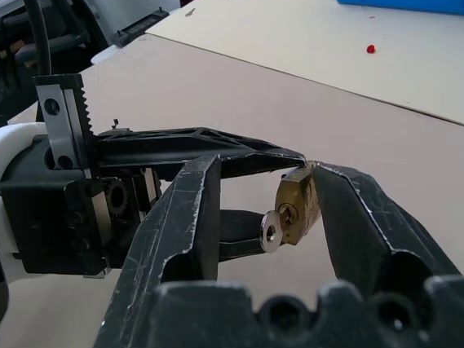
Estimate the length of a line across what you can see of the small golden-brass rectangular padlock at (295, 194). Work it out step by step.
Physical size ≈ 2.7 cm
Endpoints: (292, 170), (301, 238)
Size in the image = √((301 - 292)² + (238 - 170)²) = 69 px
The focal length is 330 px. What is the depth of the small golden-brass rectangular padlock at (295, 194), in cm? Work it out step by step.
Depth = focal length · physical size / size in the image = 330 · 2.7 / 69 = 12.9 cm
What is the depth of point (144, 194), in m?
0.147
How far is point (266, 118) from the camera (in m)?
0.330
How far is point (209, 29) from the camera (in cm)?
52.5
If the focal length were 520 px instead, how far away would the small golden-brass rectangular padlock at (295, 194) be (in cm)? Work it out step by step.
Depth = focal length · physical size / size in the image = 520 · 2.7 / 69 = 20.3 cm
